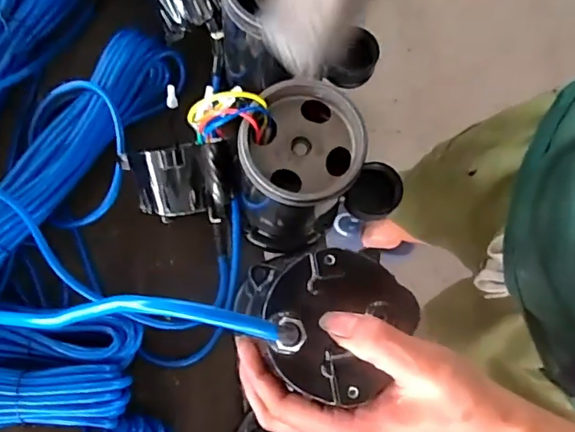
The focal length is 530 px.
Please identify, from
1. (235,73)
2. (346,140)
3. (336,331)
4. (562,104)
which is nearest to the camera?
(336,331)

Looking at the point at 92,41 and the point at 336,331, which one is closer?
the point at 336,331

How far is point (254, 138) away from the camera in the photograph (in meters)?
0.393

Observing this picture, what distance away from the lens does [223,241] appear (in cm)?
51.1

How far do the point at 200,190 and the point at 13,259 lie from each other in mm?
205

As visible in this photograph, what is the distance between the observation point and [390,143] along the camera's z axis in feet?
5.067

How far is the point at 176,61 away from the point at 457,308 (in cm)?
46.0

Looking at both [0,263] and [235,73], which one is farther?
[235,73]

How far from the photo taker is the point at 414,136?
153.1 cm

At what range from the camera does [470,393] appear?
300 millimetres

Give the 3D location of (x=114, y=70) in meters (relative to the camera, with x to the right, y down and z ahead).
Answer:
(-0.175, -0.146, 0.523)

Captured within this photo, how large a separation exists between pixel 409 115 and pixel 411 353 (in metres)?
1.299

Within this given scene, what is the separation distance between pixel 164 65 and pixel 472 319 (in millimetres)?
452

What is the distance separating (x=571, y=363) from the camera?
40.5 cm

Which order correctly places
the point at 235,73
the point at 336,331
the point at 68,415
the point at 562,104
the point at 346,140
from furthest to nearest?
1. the point at 235,73
2. the point at 562,104
3. the point at 68,415
4. the point at 346,140
5. the point at 336,331

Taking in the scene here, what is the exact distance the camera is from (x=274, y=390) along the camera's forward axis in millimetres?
314

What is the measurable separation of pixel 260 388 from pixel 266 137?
17.8cm

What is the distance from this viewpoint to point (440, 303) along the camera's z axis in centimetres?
76.7

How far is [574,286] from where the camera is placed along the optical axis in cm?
39.9

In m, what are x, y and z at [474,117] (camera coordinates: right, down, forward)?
(0.501, -0.265, 1.496)

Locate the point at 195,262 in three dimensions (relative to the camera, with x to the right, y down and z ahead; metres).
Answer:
(-0.097, 0.049, 0.548)

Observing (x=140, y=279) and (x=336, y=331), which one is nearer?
(x=336, y=331)

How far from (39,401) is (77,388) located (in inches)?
1.30
